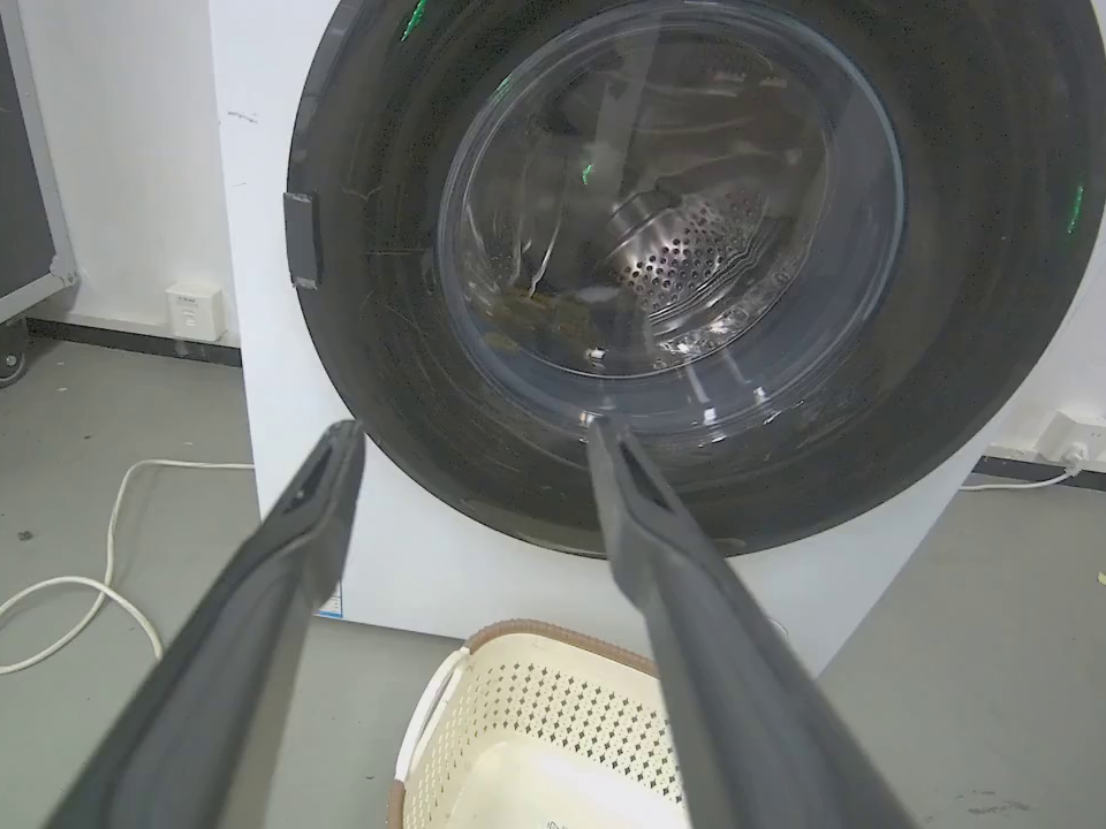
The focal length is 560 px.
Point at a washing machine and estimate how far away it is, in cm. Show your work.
Position in the image: (719, 220)
Endpoints: (241, 336), (1053, 336)
Size in pixels = 1053 - 241 = 812 px
True size ≈ 56.0 cm
Distance from the camera = focal length * true size / size in pixels = 560 * 56.0 / 812 = 38.6 cm
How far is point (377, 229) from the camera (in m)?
0.379
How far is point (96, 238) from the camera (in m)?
1.034
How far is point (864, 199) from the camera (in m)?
0.368
